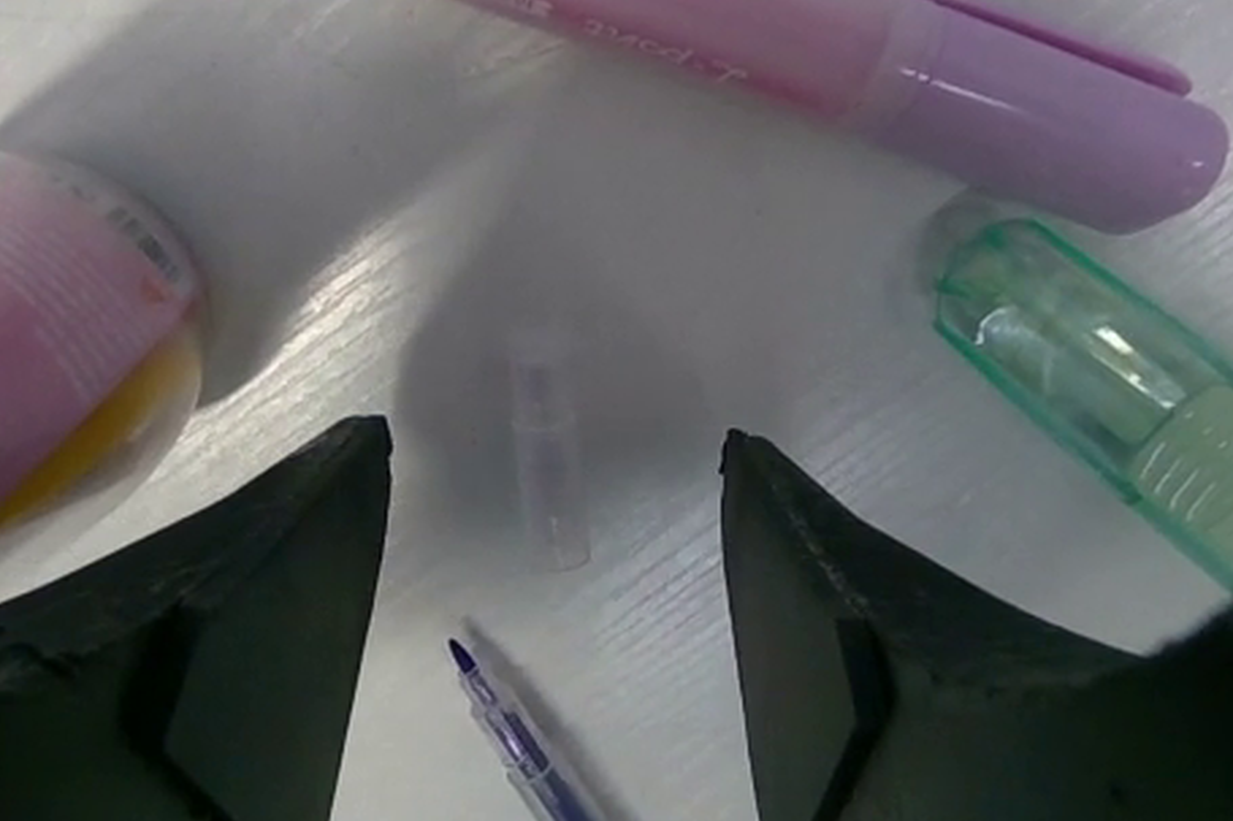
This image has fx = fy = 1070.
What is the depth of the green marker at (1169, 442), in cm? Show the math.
True span ≈ 2.4 cm
Edges: (1125, 500), (1232, 363)
Apparent span = √((1232 - 1125)² + (500 - 363)²) = 174 px
Distance = focal length · true span / apparent span = 1070 · 2.4 / 174 = 14.8 cm
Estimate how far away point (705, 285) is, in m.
0.153
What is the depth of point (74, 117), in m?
0.149
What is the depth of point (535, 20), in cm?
13.3
